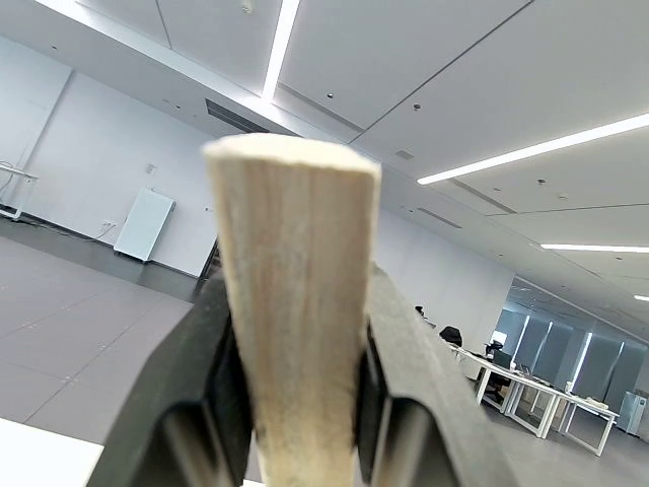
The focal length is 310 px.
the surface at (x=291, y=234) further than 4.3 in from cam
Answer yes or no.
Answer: No
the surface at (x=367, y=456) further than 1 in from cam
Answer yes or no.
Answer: Yes
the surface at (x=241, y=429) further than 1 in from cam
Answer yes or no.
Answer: Yes
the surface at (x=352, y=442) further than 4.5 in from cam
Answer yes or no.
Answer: No
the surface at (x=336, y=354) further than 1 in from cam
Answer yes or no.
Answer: Yes
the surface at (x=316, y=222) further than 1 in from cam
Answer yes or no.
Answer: Yes
